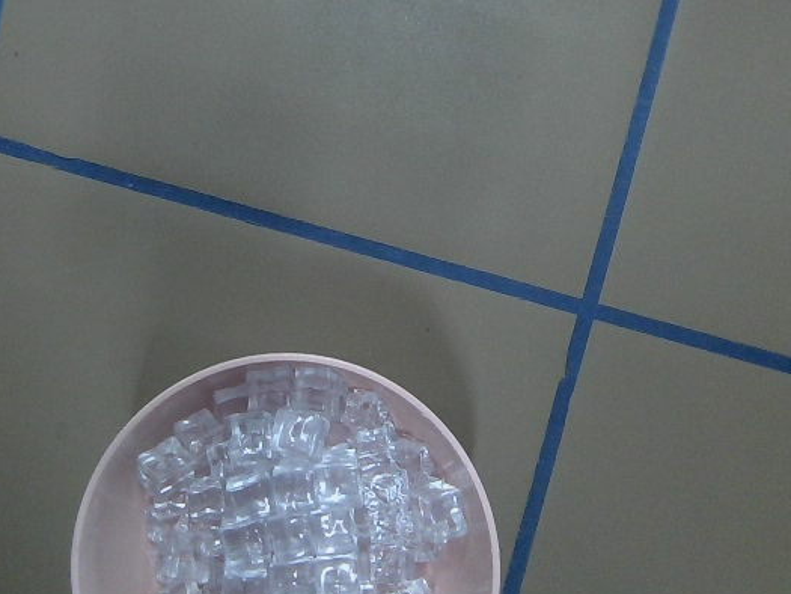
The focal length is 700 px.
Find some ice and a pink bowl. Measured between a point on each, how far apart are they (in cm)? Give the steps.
Ice: pixel (300, 433), depth ≈ 36.1 cm
Pink bowl: pixel (113, 566), depth ≈ 36.0 cm
Gap across the image ≈ 11.8 cm
Depth gap = 36.1 - 36.0 = 0.1 cm
Straight-line distance = √(gap across the image² + depth gap²) = √(11.8² + 0.1²) = 11.8 cm
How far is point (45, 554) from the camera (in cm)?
42.4
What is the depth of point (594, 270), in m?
0.42
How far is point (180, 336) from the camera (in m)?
0.43
